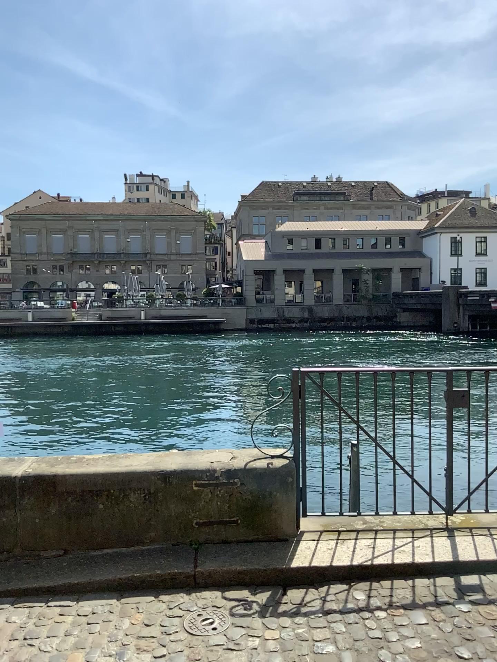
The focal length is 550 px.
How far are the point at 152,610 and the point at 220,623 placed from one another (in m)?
0.38

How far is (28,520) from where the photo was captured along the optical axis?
3.35 m

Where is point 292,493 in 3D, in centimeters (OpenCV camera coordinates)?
(27, 104, 347)

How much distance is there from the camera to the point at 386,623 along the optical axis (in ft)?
8.53

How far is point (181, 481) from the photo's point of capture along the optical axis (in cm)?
342

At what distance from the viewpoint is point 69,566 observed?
10.5ft

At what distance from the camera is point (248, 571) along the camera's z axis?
3.07 meters

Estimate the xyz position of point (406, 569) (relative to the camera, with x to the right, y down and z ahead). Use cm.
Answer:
(87, 133, 306)

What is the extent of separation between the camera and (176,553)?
129 inches

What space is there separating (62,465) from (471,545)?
2493 mm

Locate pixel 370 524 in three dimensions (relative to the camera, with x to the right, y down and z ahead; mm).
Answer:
(787, 1279, 3596)

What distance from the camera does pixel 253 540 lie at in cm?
341

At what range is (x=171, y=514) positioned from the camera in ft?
11.2

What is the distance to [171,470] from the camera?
3.42 metres
